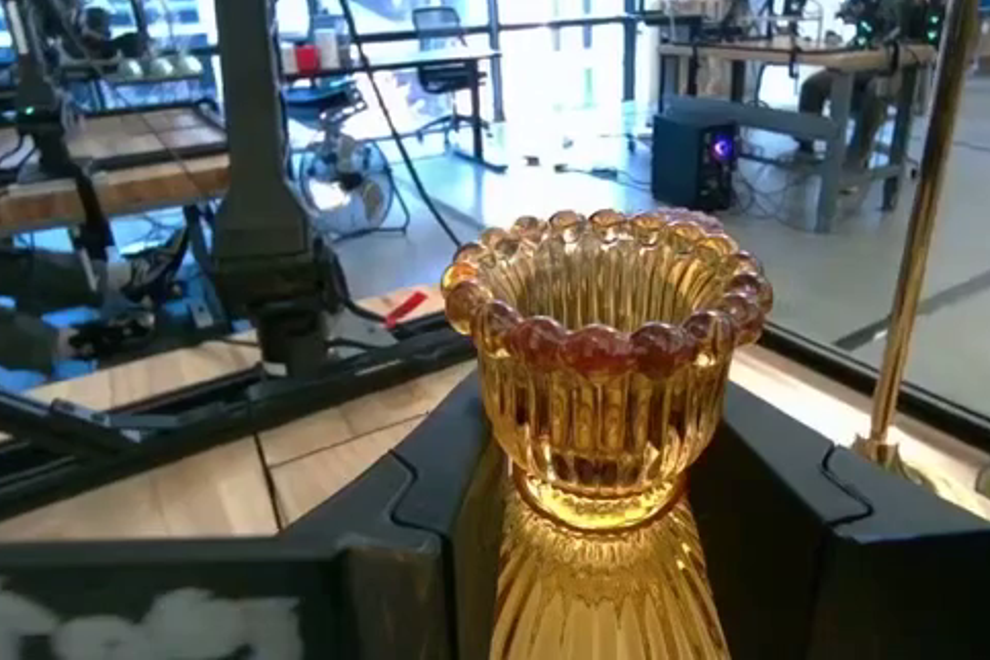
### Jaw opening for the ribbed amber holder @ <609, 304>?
Approximately 37 mm

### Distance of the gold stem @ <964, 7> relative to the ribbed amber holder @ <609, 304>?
Approximately 127 mm

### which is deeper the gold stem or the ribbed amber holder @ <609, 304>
The gold stem

